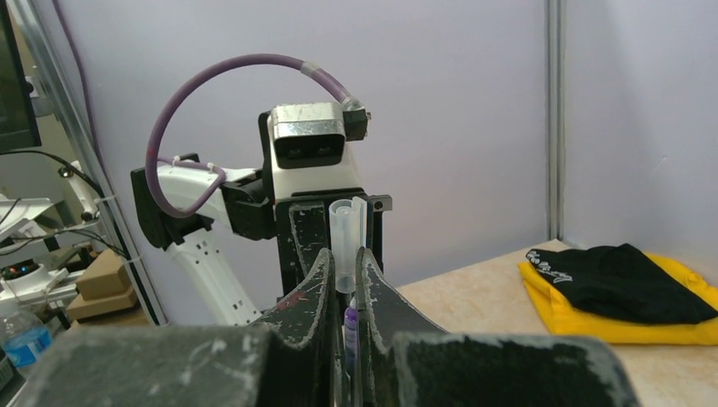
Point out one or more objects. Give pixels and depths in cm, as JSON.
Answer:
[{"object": "pale cap", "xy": [342, 238], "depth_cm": 13.4}]

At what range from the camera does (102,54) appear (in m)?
0.658

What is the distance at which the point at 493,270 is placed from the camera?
2.900 feet

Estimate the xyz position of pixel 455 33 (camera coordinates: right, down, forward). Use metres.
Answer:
(0.210, -0.375, 0.792)

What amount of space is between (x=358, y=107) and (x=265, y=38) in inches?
22.86

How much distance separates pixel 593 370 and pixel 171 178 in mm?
501

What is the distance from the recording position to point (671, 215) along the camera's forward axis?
69.3cm

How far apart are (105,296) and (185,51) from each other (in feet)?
1.951

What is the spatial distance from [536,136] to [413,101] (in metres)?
0.344

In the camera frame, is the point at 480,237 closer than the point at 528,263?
No

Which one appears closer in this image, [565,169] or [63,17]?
[63,17]

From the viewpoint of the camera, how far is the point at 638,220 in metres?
0.761

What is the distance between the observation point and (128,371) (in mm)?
31

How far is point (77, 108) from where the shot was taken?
0.664 m

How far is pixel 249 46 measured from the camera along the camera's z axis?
70.7cm

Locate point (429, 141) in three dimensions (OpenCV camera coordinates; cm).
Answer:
(16.4, -15.1, 85.5)

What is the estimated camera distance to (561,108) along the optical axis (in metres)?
0.881

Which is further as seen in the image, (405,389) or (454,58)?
(454,58)
